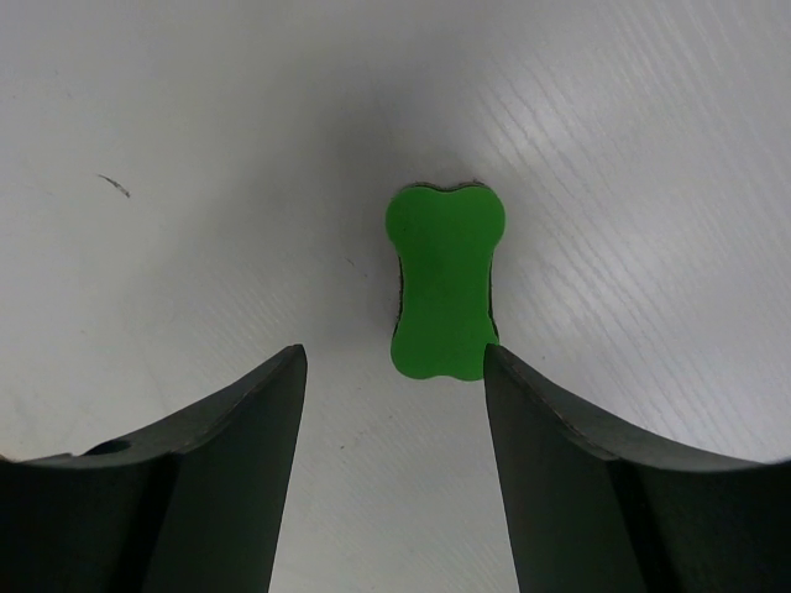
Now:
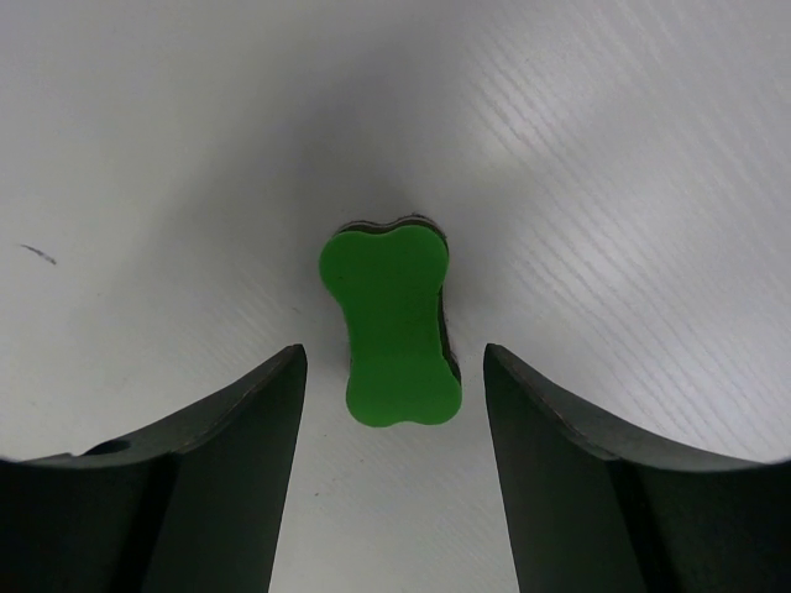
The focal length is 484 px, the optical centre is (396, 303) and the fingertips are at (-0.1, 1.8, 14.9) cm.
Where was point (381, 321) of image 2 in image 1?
[435, 276]
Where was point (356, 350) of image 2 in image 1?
[408, 302]
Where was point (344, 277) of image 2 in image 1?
[407, 229]
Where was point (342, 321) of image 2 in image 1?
[397, 273]
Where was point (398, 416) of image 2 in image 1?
[436, 370]
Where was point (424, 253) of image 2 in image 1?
[484, 215]
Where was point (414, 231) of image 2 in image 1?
[478, 193]
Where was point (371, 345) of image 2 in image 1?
[421, 298]
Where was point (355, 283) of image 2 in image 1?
[416, 236]
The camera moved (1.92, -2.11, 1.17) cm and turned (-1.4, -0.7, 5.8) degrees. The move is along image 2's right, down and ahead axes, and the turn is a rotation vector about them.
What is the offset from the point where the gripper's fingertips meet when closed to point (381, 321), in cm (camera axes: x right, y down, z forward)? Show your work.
Same point in image 1: (435, 276)
Lens distortion: small
Without the rotation = (435, 276) rotated by (1.4, 0.7, -5.8) degrees = (437, 260)
Shift in y = 260 - 321 = -61 px
Pixels from centre = 260 - 303 = -43 px
Depth = (focal length × move down - pixels from centre × move ahead) / shift = (484 × (-2.11) - (-43) × 1.17) / (-61) = (-1021.24 - (-50.31)) / (-61) = -970.93 / (-61) = 15.9 cm
Right of the camera = (x - centre x) × depth / focal length = (381 - 396) × 15.9 / 484 = -0.5 cm
Down from the camera = (y - centre y) × depth / focal length = (321 - 303) × 15.9 / 484 = 0.6 cm
From the fingertips = (right, down, depth) - fingertips = (-0.5, 0.6, 15.9) - (-0.1, 1.8, 14.9) = (-0.4, -1.2, 1.0) cm
Would closing now pinch that exact spot? maybe
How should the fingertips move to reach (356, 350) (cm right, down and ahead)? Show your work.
Same point in image 1: (408, 302)
Lens distortion: small
Without the rotation = (408, 302) rotated by (1.4, 0.7, -5.8) degrees = (413, 289)
Shift in y = 289 - 350 = -61 px
Pixels from centre = 289 - 303 = -14 px
Depth = (focal length × move down - pixels from centre × move ahead) / shift = (484 × (-2.11) - (-14) × 1.17) / (-61) = (-1021.24 - (-16.38)) / (-61) = -1004.86 / (-61) = 16.5 cm
Right of the camera = (x - centre x) × depth / focal length = (356 - 396) × 16.5 / 484 = -1.4 cm
Down from the camera = (y - centre y) × depth / focal length = (350 - 303) × 16.5 / 484 = 1.6 cm
From the fingertips = (right, down, depth) - fingertips = (-1.4, 1.6, 16.5) - (-0.1, 1.8, 14.9) = (-1.3, -0.2, 1.6) cm
Would closing now pinch that exact spot? maybe
